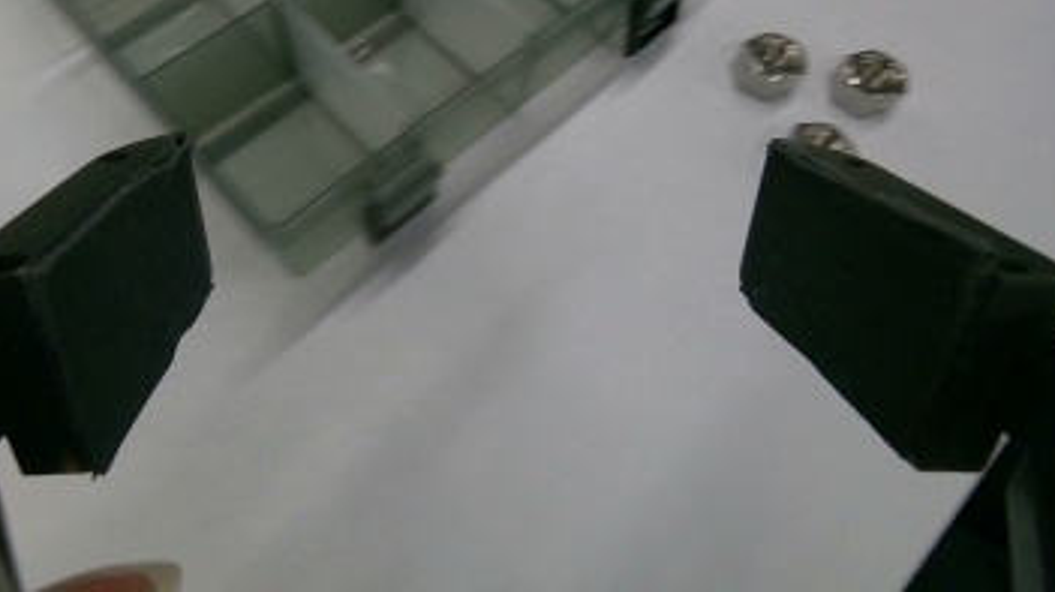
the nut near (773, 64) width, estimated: 2.4 cm
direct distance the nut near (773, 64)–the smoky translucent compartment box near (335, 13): 15.4 cm
